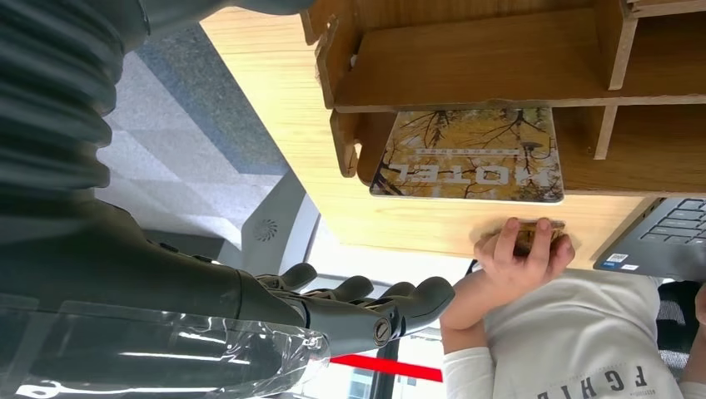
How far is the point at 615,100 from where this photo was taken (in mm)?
119

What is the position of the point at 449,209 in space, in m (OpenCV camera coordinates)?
(0.126, 0.006, 0.459)

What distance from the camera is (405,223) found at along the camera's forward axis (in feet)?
1.685

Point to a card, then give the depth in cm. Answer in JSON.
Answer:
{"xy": [527, 235], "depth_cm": 47.7}

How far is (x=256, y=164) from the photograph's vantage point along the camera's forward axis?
211.2 centimetres

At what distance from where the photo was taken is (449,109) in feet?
0.455

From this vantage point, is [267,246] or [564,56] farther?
[267,246]

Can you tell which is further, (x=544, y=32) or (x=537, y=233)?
(x=537, y=233)

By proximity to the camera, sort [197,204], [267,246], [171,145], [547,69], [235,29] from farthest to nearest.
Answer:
[197,204], [171,145], [267,246], [235,29], [547,69]

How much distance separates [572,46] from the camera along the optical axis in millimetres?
136

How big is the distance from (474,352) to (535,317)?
5.66 inches

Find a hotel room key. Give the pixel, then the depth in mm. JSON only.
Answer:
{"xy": [470, 155], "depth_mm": 117}

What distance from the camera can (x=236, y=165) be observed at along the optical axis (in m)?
2.166

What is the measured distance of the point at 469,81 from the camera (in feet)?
0.460

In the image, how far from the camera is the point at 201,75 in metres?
1.563

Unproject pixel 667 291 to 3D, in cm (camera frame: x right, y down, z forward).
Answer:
(90.5, 25.1, 101.7)

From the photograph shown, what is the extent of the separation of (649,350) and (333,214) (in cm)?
66.4

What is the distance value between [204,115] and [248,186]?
0.667m

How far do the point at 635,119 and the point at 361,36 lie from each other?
0.414 feet
